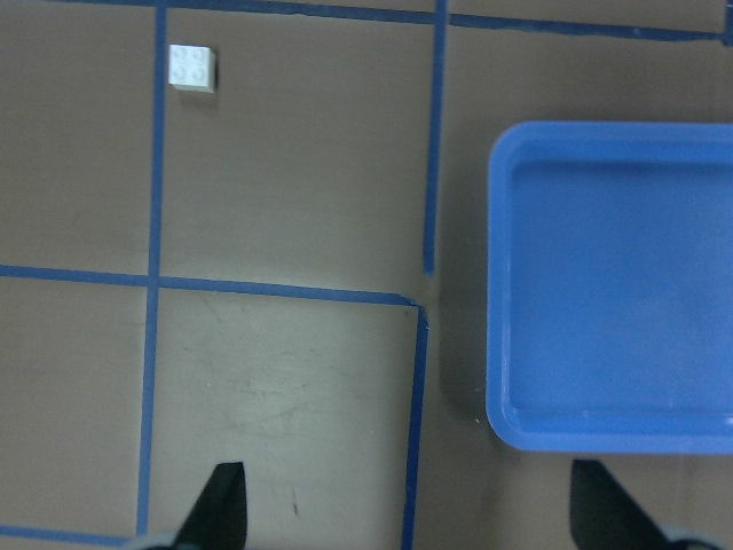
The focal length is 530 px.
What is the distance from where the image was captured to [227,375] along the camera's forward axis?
0.46 m

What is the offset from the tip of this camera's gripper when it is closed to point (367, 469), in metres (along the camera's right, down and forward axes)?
(-0.016, 0.112, 0.303)

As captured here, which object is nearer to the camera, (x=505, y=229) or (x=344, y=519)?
(x=505, y=229)

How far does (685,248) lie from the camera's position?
0.45m

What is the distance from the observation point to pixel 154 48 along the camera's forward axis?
0.45 m

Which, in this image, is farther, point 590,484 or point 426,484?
point 426,484

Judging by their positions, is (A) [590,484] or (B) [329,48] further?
(B) [329,48]

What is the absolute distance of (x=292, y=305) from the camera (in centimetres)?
45.8

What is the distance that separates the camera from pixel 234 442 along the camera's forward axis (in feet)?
1.52

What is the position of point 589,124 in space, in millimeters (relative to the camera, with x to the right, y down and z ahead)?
(171, -118, 416)

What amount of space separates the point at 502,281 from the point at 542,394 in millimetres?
111

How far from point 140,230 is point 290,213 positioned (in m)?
0.13

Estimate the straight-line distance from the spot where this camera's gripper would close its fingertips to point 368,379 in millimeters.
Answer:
301

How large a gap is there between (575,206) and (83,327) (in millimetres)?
435

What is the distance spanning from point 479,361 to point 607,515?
33.5 centimetres

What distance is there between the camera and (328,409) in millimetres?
462

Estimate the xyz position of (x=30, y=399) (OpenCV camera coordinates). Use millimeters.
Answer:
(-301, 110, 465)

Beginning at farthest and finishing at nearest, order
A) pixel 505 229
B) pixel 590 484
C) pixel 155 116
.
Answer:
pixel 155 116 → pixel 505 229 → pixel 590 484

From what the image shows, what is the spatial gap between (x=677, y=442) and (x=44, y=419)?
548 mm

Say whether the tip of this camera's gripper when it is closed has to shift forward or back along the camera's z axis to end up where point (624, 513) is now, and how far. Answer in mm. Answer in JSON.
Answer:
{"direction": "back", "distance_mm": 43}

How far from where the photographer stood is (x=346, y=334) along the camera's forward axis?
458mm

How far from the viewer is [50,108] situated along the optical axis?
0.45 metres

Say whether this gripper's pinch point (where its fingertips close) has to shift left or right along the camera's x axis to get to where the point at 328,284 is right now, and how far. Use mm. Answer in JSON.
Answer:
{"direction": "left", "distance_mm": 49}

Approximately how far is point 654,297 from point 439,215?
0.641ft

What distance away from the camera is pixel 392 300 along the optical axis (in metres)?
0.46

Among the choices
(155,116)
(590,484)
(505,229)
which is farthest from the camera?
(155,116)

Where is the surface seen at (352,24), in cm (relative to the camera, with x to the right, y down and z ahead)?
(-1.6, -20.9, 44.4)
